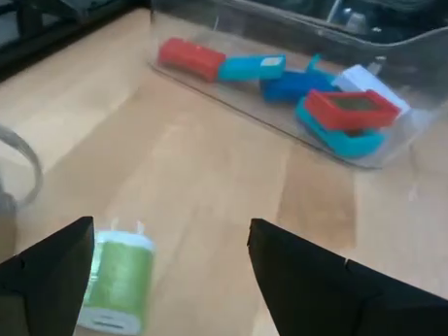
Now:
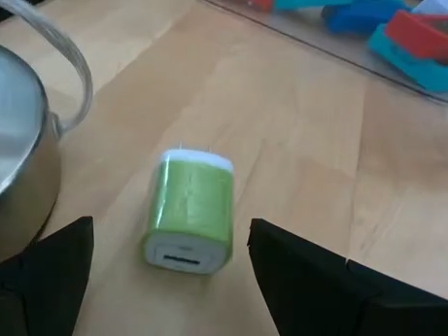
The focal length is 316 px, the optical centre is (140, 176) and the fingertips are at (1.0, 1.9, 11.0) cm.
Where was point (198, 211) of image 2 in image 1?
[119, 287]
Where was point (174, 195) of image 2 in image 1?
[100, 274]
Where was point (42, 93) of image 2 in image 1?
out of view
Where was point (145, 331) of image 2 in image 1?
out of view
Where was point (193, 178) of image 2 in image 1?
[117, 257]
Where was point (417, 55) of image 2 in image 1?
[329, 127]
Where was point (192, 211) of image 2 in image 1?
[114, 287]
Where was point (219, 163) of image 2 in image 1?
[140, 243]
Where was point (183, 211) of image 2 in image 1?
[106, 287]
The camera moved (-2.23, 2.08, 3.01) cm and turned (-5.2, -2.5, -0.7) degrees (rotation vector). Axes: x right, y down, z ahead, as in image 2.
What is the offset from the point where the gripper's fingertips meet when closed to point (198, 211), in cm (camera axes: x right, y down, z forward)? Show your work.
Same point in image 1: (119, 287)
Lens distortion: small
Corrected for the turn = (119, 287) rotated by (5.2, 2.5, 0.7) degrees = (132, 255)
Shift in x = 132 − 198 = -66 px
Pixels from centre = 132 − 140 = -8 px
Depth = (focal length × move right − pixels from centre × move ahead) / shift = (316 × (-2.23) − (-8) × 3.01) / (-66) = (-704.68 − (-24.08)) / (-66) = -680.6 / (-66) = 10.3 cm
Right of the camera = (x − centre x) × depth / focal length = (198 − 140) × 10.3 / 316 = 1.9 cm
Down from the camera = (y − centre y) × depth / focal length = (211 − 176) × 10.3 / 316 = 1.1 cm
Offset = (right, down, depth) − fingertips = (1.9, 1.1, 10.3) − (1.0, 1.9, 11.0) = (0.9, -0.8, -0.7) cm
Between the fingers? yes
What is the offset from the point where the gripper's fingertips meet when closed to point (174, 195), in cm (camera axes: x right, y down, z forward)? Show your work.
Same point in image 1: (100, 274)
Lens distortion: small
Corrected for the turn = (100, 274) rotated by (5.2, 2.5, 0.7) degrees = (114, 243)
Shift in x = 114 − 174 = -60 px
Pixels from centre = 114 − 140 = -26 px
Depth = (focal length × move right − pixels from centre × move ahead) / shift = (316 × (-2.23) − (-26) × 3.01) / (-60) = (-704.68 − (-78.26)) / (-60) = -626.42 / (-60) = 10.4 cm
Right of the camera = (x − centre x) × depth / focal length = (174 − 140) × 10.4 / 316 = 1.1 cm
Down from the camera = (y − centre y) × depth / focal length = (195 − 176) × 10.4 / 316 = 0.6 cm
Offset = (right, down, depth) − fingertips = (1.1, 0.6, 10.4) − (1.0, 1.9, 11.0) = (0.1, -1.3, -0.6) cm
Between the fingers? maybe
